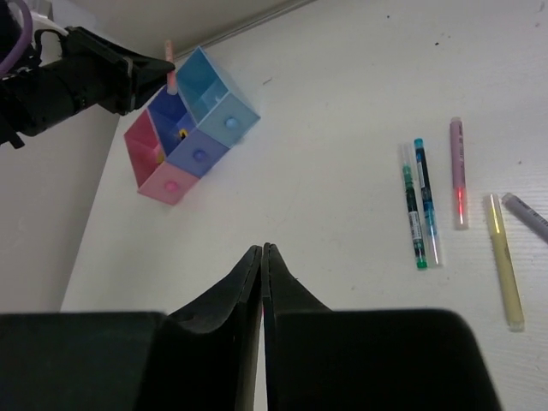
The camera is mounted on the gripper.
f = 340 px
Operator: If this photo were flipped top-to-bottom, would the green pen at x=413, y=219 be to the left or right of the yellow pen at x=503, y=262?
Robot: left
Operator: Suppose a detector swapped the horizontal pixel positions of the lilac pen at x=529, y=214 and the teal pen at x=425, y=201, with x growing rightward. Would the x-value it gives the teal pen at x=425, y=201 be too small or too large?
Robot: too large
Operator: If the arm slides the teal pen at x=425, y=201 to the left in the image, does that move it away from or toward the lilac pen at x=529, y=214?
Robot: away from
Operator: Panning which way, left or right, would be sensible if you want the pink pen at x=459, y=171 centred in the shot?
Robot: right
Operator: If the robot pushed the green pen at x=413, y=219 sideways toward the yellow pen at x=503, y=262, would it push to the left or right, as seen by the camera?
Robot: right
